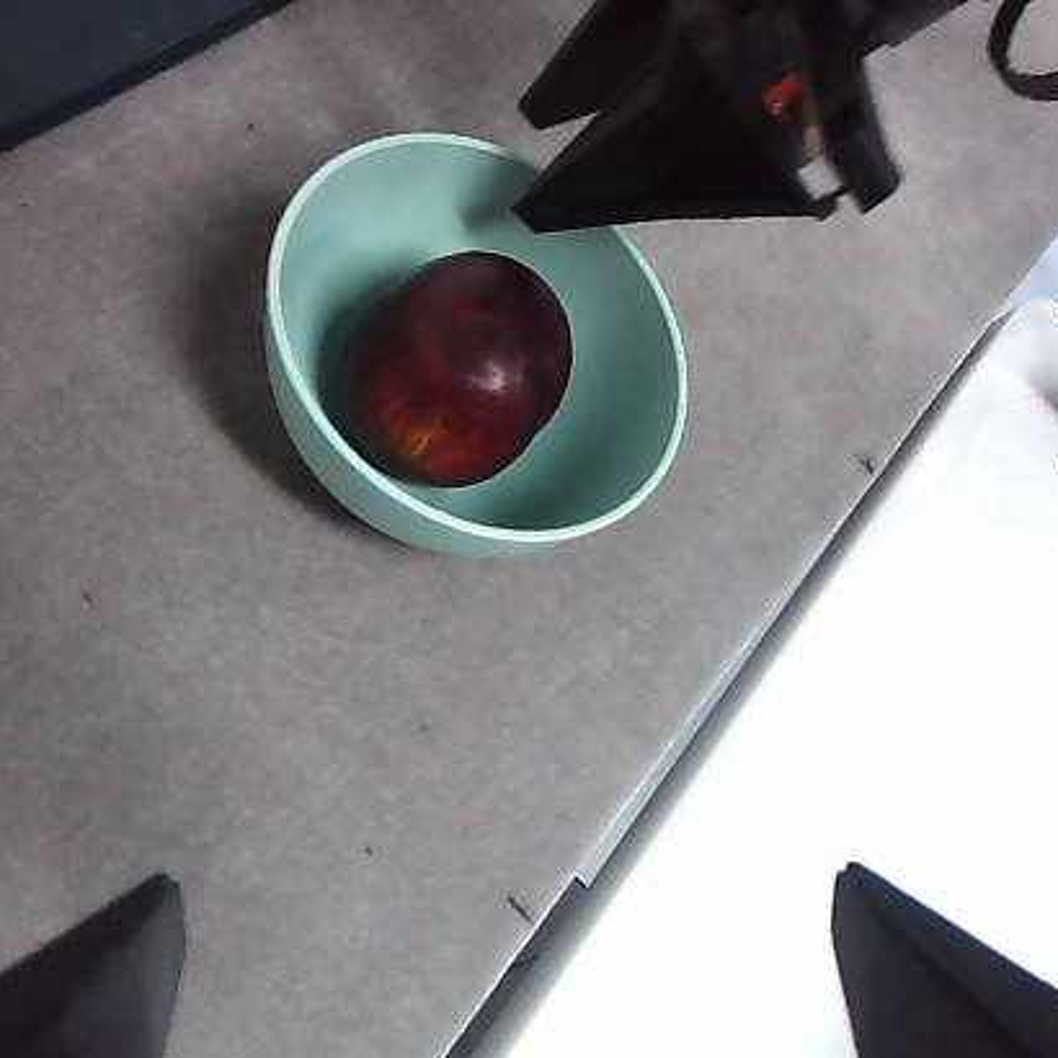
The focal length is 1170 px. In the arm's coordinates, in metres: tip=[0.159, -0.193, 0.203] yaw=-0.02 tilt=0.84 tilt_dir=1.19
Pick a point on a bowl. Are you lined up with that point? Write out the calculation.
Bowl: pixel (618, 388)
Where the gripper would land if lowered vertically: (229, 1035)
Gap right in the image ≈ 0.090 m
Gap up in the image ≈ 0.182 m
Image right, in the arm's axes = (cos(yaw), sin(yaw)) = (cos(-0.02), sin(-0.02)) = (1.000, -0.020)
Image up, in the arm's axes = (-sin(yaw), cos(yaw)) = (0.020, 1.000)
Move = gap right · image right + gap up · image up = 0.090 · (1.000, -0.020) + 0.182 · (0.020, 1.000) = (0.094, 0.180) m
New position = tip + move = (0.159, -0.193) + (0.094, 0.180) = (0.253, -0.013) m
Length of the move = √(0.094² + 0.180²) = 0.203 m
Lined up (within 0.02 m)? 0.203 ≥ 0.02, so no
